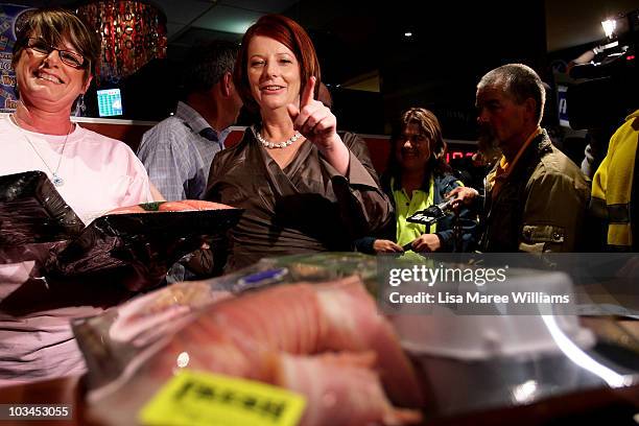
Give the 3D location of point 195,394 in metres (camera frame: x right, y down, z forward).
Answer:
(-0.07, 0.11, 0.31)

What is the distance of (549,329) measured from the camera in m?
0.40

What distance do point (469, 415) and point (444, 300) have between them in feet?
0.56

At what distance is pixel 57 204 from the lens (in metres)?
0.71

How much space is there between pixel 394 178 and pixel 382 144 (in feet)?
2.56

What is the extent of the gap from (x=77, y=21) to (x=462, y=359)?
1089mm

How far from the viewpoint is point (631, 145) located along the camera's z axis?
1.35 meters

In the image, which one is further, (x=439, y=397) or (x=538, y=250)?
(x=538, y=250)

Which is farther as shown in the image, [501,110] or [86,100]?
[86,100]

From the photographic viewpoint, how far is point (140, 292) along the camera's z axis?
95 centimetres

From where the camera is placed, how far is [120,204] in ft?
3.58

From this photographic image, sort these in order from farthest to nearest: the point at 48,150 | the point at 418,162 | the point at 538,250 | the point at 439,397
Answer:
the point at 418,162
the point at 538,250
the point at 48,150
the point at 439,397

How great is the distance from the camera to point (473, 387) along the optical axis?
0.32 metres

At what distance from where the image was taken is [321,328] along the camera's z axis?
1.21 ft

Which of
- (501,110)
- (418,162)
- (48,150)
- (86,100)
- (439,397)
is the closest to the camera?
(439,397)

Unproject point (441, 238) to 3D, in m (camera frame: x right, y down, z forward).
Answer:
(0.47, 0.10, 1.98)

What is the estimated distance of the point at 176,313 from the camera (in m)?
0.41

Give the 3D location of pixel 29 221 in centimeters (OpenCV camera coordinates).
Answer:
(-41, 1, 72)

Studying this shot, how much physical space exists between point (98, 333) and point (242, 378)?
0.54ft

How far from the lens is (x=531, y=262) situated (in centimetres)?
60

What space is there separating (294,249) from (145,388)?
0.65 m

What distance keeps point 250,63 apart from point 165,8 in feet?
9.38

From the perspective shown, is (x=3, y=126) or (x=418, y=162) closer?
(x=3, y=126)
